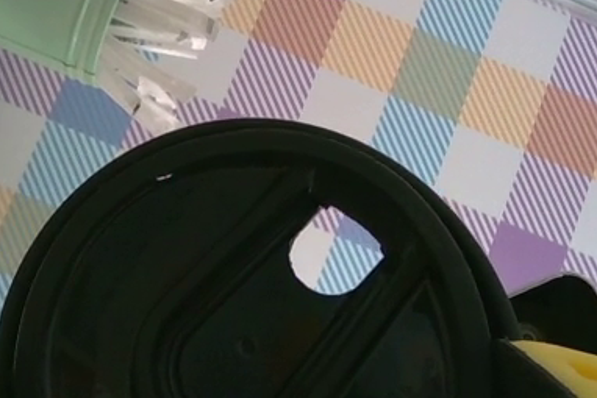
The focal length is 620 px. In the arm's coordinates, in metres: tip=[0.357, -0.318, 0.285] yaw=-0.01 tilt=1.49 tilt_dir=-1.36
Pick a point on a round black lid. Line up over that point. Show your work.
Round black lid: pixel (172, 373)
Going straight down, the gripper lands at: (234, 372)
Offset right in the image ~ -0.007 m
Offset up in the image ~ -0.004 m
Image right, in the arm's axes = (cos(yaw), sin(yaw)) = (cos(-0.01), sin(-0.01)) = (1.000, -0.010)
Image up, in the arm's axes = (-sin(yaw), cos(yaw)) = (0.010, 1.000)
Move = offset right * image right + offset up * image up = -0.007 * (1.000, -0.010) + (-0.004) * (0.010, 1.000) = (-0.007, -0.004) m
Target = tip + move = (0.357, -0.318) + (-0.007, -0.004) = (0.350, -0.322) m
Distance to move = sqrt((-0.007)**2 + (-0.004)**2) = 0.008 m
Lined up to begin with (within 0.02 m)? 0.008 < 0.02, so yes
